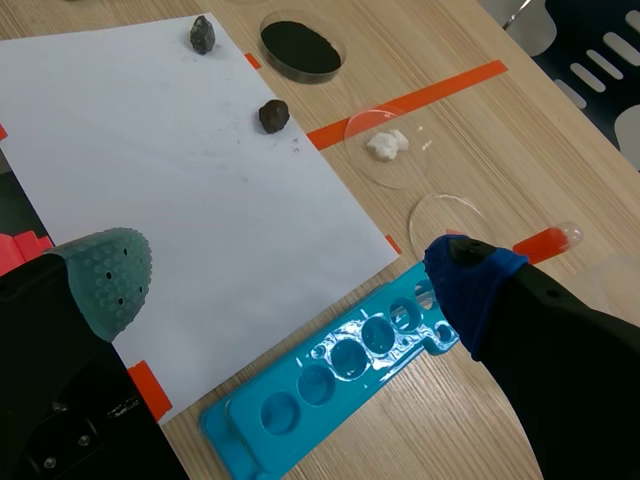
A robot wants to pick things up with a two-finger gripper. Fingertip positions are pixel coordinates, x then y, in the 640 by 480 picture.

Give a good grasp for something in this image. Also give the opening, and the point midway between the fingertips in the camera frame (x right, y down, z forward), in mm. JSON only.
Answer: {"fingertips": [[247, 111], [297, 129]], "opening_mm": 45, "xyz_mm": [-47, -101, 338]}

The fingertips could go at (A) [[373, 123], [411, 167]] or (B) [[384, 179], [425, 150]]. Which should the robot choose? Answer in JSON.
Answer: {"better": "A", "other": "misses"}

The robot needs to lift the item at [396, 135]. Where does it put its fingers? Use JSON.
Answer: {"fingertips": [[369, 128], [405, 163]]}

